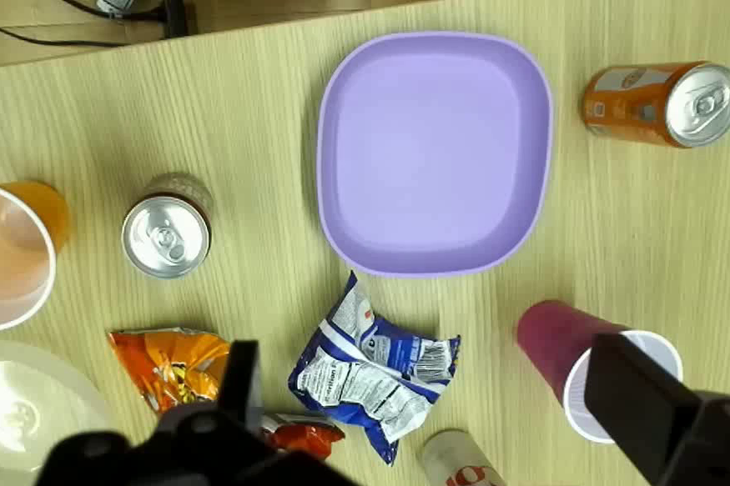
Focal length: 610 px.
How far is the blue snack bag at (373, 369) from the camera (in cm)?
50.5
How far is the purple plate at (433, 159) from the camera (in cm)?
48.3
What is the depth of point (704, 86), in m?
0.399
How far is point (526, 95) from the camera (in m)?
0.480
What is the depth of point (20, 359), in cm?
49.0
